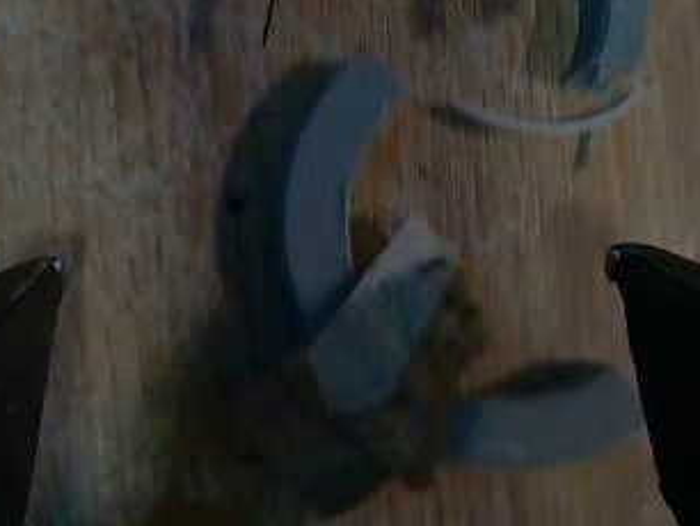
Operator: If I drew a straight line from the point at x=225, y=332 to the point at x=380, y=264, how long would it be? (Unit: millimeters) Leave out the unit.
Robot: 24
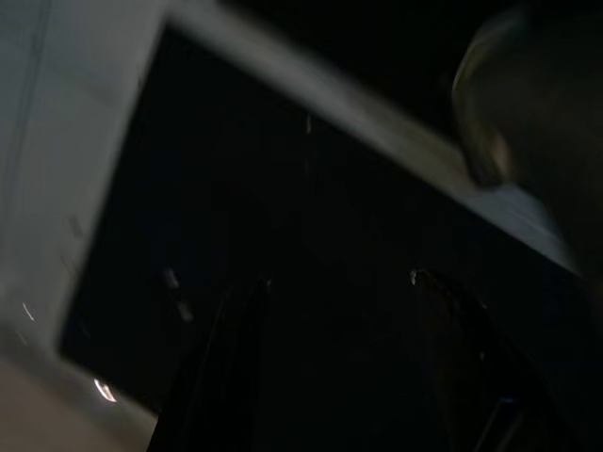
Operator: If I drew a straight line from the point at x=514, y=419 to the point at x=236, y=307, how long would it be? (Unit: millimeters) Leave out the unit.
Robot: 56
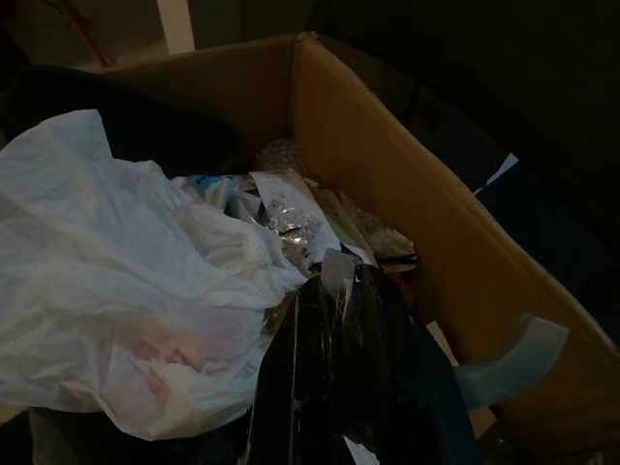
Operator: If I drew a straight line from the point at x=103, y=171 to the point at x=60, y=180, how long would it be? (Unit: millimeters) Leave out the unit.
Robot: 19
